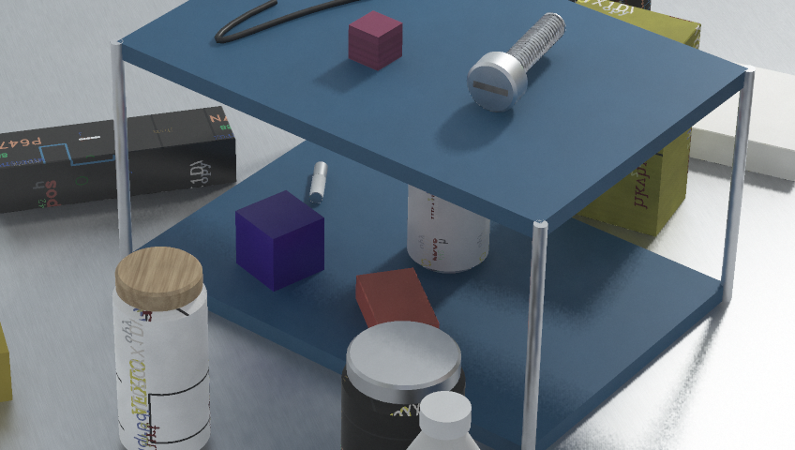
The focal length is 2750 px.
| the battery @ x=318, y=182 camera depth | 210 cm |
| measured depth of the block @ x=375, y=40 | 189 cm |
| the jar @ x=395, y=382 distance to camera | 170 cm |
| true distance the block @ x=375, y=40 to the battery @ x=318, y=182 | 23 cm |
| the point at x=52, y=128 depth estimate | 212 cm |
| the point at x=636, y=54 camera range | 192 cm |
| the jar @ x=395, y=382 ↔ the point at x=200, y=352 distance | 17 cm |
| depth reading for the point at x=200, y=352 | 181 cm |
